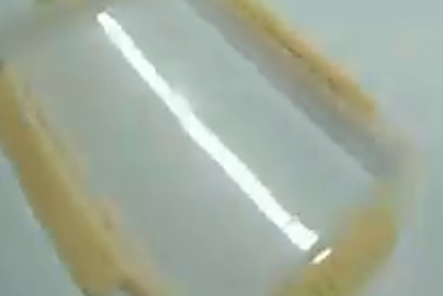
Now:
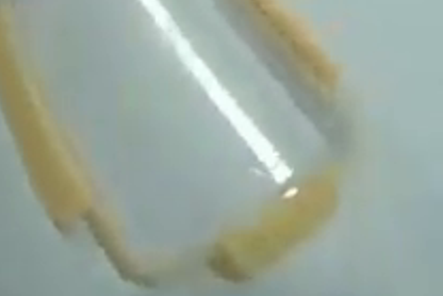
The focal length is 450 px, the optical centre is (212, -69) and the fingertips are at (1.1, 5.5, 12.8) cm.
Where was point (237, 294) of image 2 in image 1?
out of view
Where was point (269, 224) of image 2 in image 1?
[329, 271]
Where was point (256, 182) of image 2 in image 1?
[306, 228]
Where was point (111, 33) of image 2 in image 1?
[130, 86]
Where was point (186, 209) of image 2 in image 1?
[233, 266]
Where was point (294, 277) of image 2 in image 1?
out of view
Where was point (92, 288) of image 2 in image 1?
out of view
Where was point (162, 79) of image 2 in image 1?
[190, 129]
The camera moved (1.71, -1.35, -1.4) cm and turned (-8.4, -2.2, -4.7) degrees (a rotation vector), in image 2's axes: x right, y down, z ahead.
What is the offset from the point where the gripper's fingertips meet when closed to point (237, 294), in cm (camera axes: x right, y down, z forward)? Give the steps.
Match in image 1: out of view, so can't triangulate
Depth by eye ≈ 15.0 cm
Right of the camera ≈ 1.1 cm
Down from the camera ≈ 16.1 cm
From the fingertips = (right, down, depth) - fingertips = (1.1, 16.1, 15.0) - (1.1, 5.5, 12.8) = (0.0, 10.6, 2.2) cm
If I closed now, would that point be between the fingertips? no
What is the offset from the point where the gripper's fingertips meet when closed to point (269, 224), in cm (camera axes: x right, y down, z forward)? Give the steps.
Match in image 1: (329, 271)
Lens distortion: too large to triangulate
Depth by eye ≈ 17.8 cm
Right of the camera ≈ 2.7 cm
Down from the camera ≈ 13.8 cm
From the fingertips = (right, down, depth) - fingertips = (2.7, 13.8, 17.8) - (1.1, 5.5, 12.8) = (1.6, 8.3, 5.0) cm
If I closed now, would that point be between the fingertips? no
